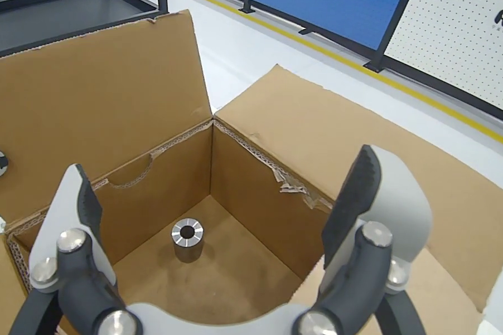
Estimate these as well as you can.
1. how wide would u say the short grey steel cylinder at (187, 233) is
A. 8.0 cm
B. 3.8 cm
B
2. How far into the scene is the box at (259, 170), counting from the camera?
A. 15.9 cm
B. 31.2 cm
B
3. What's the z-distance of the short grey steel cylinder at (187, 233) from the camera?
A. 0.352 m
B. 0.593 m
A
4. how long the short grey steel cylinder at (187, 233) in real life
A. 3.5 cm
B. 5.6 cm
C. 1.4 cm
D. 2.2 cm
B
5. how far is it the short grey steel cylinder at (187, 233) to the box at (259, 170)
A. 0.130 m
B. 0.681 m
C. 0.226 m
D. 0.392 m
A
